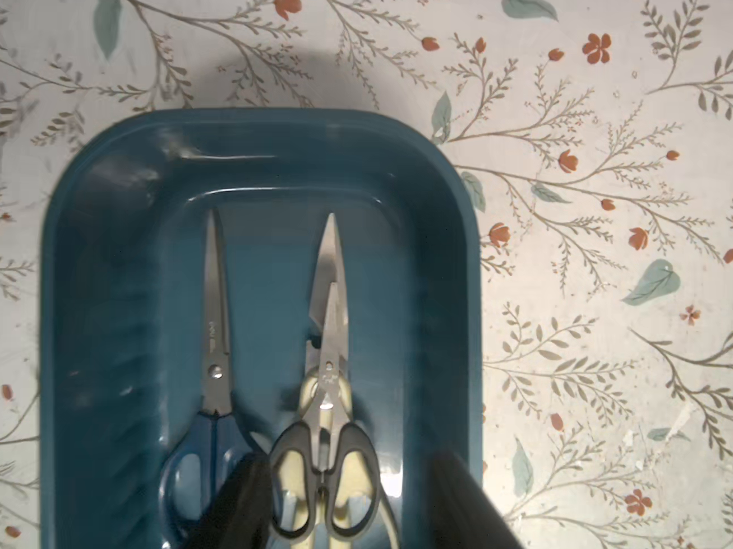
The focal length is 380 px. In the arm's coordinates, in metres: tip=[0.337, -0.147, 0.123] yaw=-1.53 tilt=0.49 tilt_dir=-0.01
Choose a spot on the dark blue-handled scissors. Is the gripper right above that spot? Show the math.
Dark blue-handled scissors: at (218, 441)
Going straight down, the gripper lands at: (338, 365)
Error right in the picture: about -0.062 m
Error up in the picture: about -0.037 m
Picture right, in the arm's axes = (cos(yaw), sin(yaw)) = (cos(-1.53), sin(-1.53)) = (0.041, -0.999)
Picture up, in the arm's axes = (-sin(yaw), cos(yaw)) = (0.999, 0.041)
Move = error right * picture right + error up * picture up = -0.062 * (0.041, -0.999) + (-0.037) * (0.999, 0.041) = (-0.040, 0.060) m
New position = tip + move = (0.337, -0.147) + (-0.040, 0.060) = (0.297, -0.087) m
Length of the move = sqrt((-0.040)^2 + 0.060^2) = 0.072 m
Lined up (within 0.02 m)? 0.072 >= 0.02, so no
